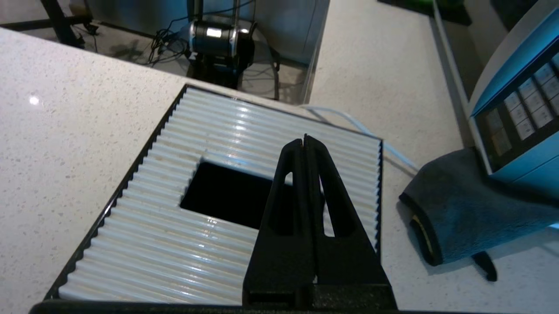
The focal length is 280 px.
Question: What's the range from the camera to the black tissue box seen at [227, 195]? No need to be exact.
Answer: It's about 15 centimetres away.

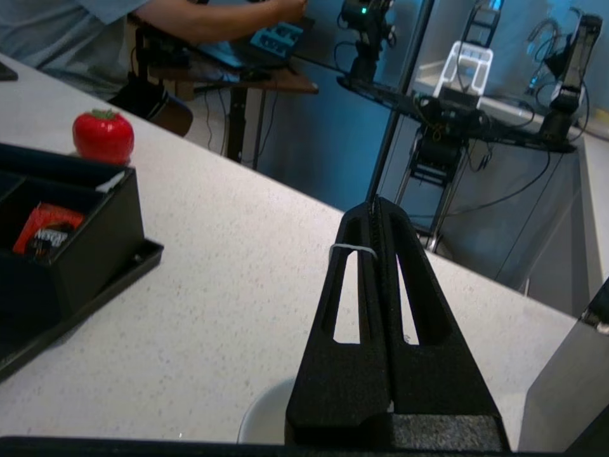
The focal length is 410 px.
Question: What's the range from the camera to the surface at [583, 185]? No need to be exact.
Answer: It's about 95 centimetres away.

